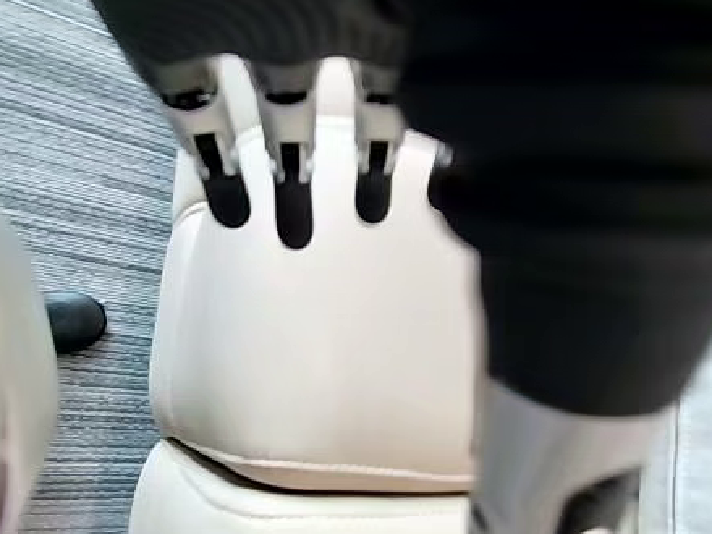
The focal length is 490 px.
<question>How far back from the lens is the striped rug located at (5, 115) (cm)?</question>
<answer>About 53.5 centimeters.</answer>
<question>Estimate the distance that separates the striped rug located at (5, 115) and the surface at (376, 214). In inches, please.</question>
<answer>About 21.4 inches.</answer>
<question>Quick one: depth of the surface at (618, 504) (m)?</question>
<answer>About 0.073 meters.</answer>
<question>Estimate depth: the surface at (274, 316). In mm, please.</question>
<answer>About 247 millimeters.</answer>
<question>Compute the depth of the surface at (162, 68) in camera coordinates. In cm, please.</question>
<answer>About 9.2 centimeters.</answer>
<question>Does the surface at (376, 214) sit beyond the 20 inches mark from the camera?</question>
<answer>No.</answer>
